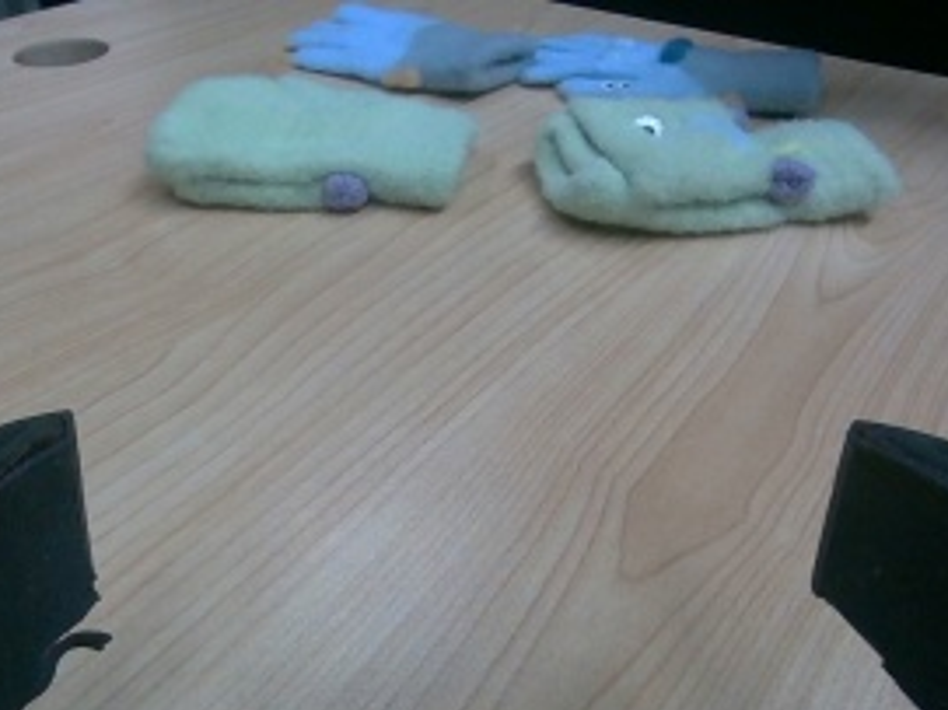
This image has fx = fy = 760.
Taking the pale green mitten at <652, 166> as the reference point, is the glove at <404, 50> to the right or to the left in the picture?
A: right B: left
B
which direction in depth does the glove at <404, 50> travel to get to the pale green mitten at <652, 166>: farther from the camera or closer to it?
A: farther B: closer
B
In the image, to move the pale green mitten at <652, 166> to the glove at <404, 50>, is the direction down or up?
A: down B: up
B
